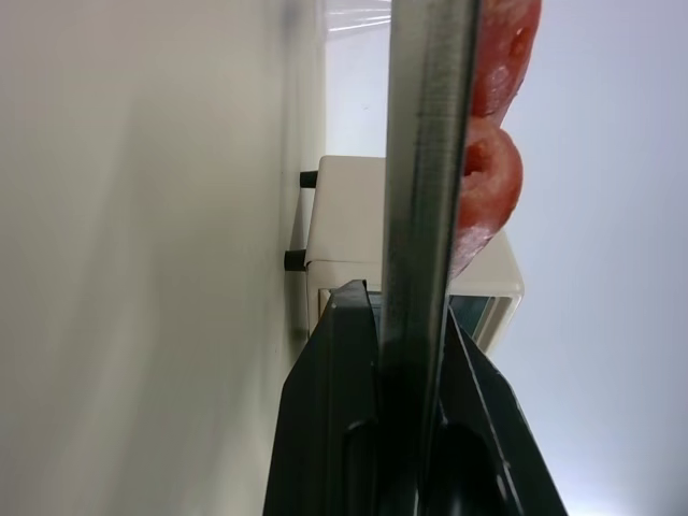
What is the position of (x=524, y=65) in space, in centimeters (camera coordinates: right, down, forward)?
(3.4, -3.7, 7.9)

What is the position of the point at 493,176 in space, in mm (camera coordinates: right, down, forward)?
(27, -15, 76)

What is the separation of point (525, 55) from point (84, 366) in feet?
0.30

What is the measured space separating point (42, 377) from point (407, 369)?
0.168 ft

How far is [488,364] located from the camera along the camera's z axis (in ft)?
0.22

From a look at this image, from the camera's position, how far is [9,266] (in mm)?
52

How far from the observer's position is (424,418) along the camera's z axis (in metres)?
0.06

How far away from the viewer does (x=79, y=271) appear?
6.5 cm

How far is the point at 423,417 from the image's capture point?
0.198ft

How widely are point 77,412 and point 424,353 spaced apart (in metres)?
0.05

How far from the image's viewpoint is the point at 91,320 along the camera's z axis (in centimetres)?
6.6

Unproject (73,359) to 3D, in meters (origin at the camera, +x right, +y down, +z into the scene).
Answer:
(-0.041, 0.015, 0.064)

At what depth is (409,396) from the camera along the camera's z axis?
0.06 metres

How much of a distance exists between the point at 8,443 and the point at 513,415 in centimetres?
6.7

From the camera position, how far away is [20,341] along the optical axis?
5.4cm

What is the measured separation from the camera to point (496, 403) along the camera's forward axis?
0.203ft
